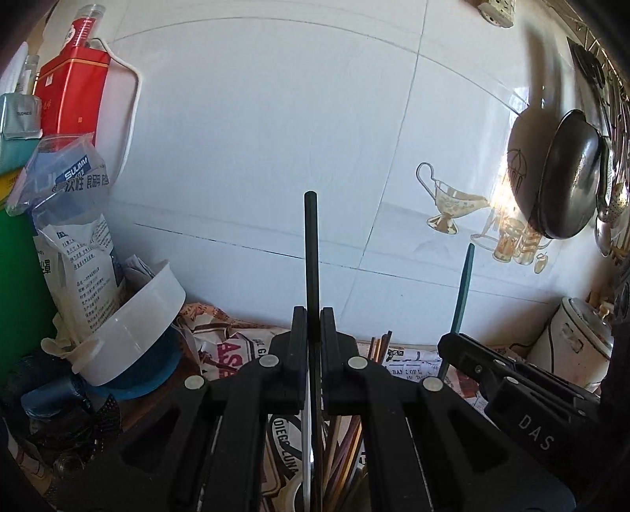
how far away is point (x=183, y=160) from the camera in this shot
Roughly 9.8 inches from the viewpoint.
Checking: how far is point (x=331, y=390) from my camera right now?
About 2.8 inches.
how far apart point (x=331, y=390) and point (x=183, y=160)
Approximately 11.5 inches.
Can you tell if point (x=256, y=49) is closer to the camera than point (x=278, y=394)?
Nope.
